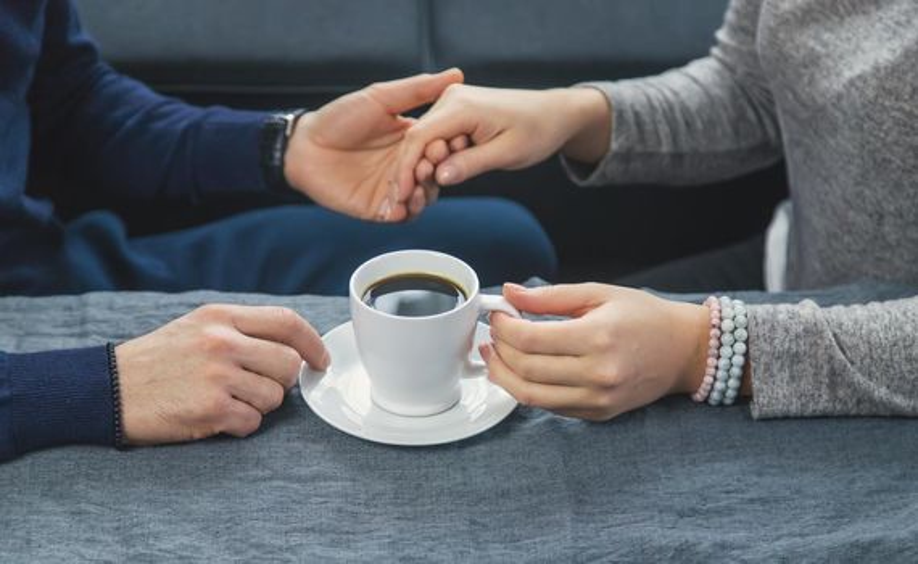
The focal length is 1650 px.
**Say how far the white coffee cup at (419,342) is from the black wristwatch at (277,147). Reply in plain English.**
Straight line: 40.0 cm.

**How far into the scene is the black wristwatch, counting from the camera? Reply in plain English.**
About 139.2 cm.

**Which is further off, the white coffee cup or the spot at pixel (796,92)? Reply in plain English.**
The spot at pixel (796,92), it's more distant.

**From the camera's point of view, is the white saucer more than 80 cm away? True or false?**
True

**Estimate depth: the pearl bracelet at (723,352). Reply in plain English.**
108.3 cm, roughly.

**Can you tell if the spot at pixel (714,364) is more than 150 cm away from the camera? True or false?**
False

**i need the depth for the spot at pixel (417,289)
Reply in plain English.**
Estimated at 110.6 cm.

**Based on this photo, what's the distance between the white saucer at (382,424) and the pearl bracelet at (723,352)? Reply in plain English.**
Around 22.9 cm, point to point.

